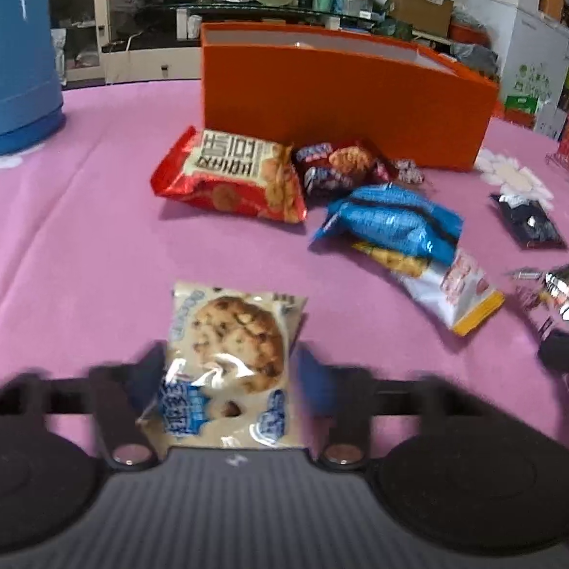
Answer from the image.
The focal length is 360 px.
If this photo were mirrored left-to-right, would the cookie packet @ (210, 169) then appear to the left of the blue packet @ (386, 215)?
no
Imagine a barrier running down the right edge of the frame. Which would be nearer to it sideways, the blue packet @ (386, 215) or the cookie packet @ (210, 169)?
the blue packet
